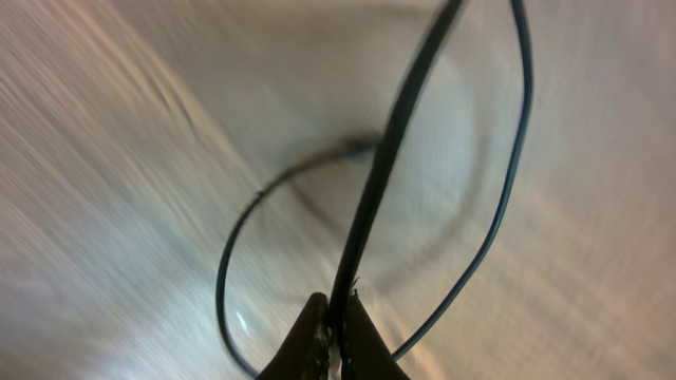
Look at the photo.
Input: How far is the surface at (323, 172) from the surface at (278, 121)? A rough figure will do. Reply in plain English.
Output: The direct distance between the surface at (323, 172) and the surface at (278, 121) works out to 4 cm.
Input: From where this photo was taken, how far away is the surface at (549, 202)? A rough figure will do. Reply in plain English.
Output: The surface at (549, 202) sits 21 cm from the camera.
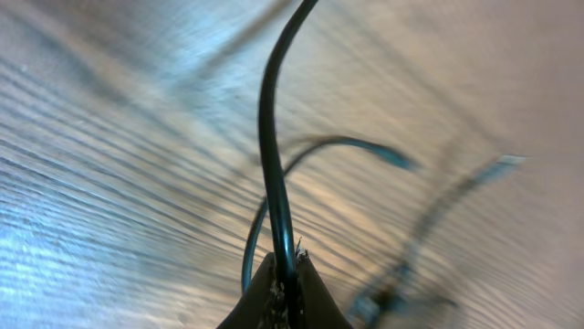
Input: How far is the surface at (507, 242) from the surface at (337, 222)? A rough figure will do. Reply in plain English.
Output: The direct distance between the surface at (507, 242) and the surface at (337, 222) works out to 25 cm.
Input: From where this photo was taken, how far away is the surface at (337, 222)? A rough figure will do. Reply in plain English.
Output: The surface at (337, 222) sits 20 cm from the camera.
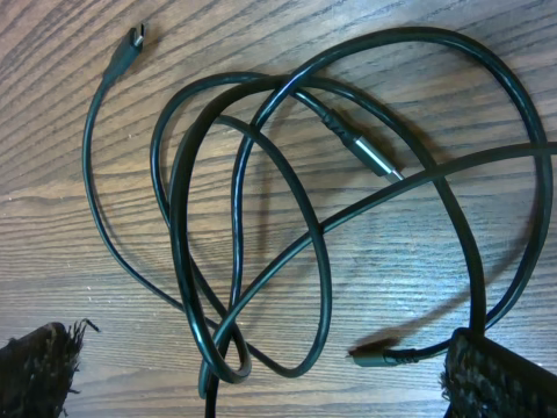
Input: How far is the surface at (508, 144) from the surface at (339, 96)? A rough figure will do. Reply in plain English.
Output: The direct distance between the surface at (508, 144) and the surface at (339, 96) works out to 7 cm.
Input: From where this photo was taken, how far away is the surface at (339, 96)? A rough figure will do. Reply in plain English.
Output: The surface at (339, 96) sits 16 cm from the camera.
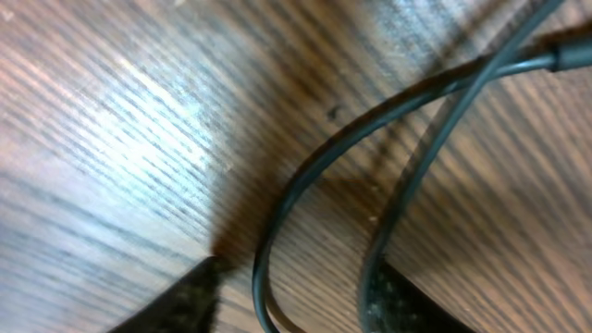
Input: How far is the surface at (467, 270) from the surface at (424, 93)? A rough figure will do. Reply in plain English.
Output: The direct distance between the surface at (467, 270) and the surface at (424, 93) works out to 6 cm.
Input: From where this photo was taken, how far away is the surface at (424, 93)? A rough figure will do. Reply in plain English.
Output: The surface at (424, 93) sits 7 cm from the camera.
